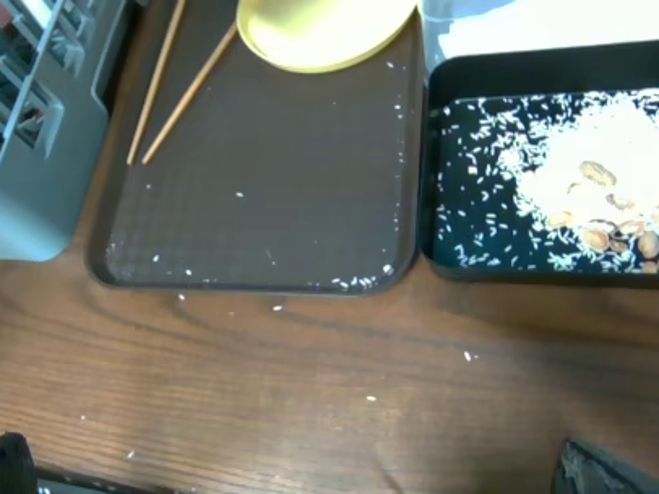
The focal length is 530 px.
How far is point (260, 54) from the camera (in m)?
0.514
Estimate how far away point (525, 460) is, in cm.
33.7
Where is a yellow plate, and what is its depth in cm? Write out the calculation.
Location: (310, 34)
Opposite edges: (241, 36), (395, 36)
Size in the image = 395 - 241 = 154 px
True size: about 15.3 cm
Distance from the camera = focal length * true size / size in the image = 530 * 15.3 / 154 = 52.7 cm
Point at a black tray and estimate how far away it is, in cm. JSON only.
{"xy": [538, 86], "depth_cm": 42.2}
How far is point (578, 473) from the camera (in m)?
0.087
